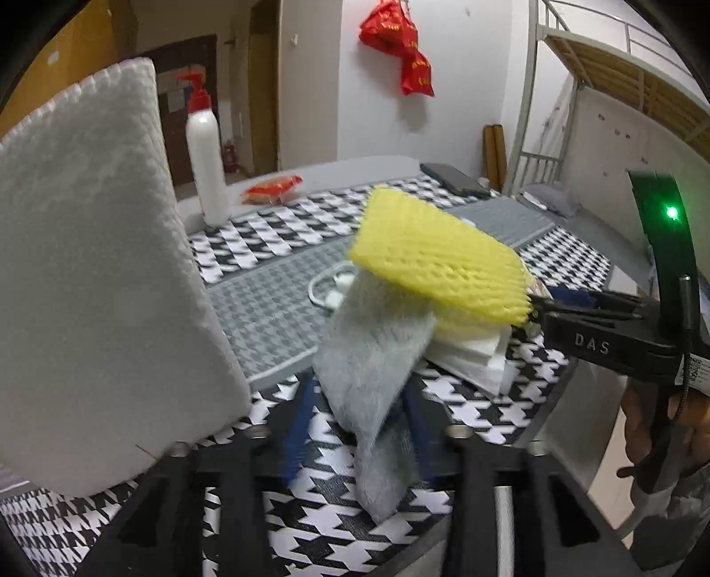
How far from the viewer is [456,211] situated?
1.140ft

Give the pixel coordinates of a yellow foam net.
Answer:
[435,262]

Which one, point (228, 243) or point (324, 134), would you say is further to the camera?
point (324, 134)

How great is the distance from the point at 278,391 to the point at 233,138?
12.516ft

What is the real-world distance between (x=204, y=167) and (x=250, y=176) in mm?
2920

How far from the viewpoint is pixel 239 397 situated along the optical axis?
123 millimetres

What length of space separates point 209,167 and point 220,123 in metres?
3.627

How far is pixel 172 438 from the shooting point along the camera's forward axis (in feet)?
0.337

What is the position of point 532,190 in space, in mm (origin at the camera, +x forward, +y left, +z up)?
(1233, -1016, 686)

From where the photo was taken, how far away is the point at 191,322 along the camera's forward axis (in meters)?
0.082

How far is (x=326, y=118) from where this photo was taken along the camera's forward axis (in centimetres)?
118.3

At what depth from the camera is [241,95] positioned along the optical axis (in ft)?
6.781

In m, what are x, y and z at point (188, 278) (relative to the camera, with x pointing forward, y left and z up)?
(0.075, 0.054, 0.010)

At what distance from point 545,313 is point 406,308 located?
96 mm

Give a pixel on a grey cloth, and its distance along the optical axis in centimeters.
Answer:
(373, 369), 12.2 centimeters

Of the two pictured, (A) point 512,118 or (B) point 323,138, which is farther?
(A) point 512,118

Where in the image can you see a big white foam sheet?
(89, 289)

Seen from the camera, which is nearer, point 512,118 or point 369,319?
point 369,319

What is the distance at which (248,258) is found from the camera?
24.8cm

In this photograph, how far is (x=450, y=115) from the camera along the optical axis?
4.696 ft
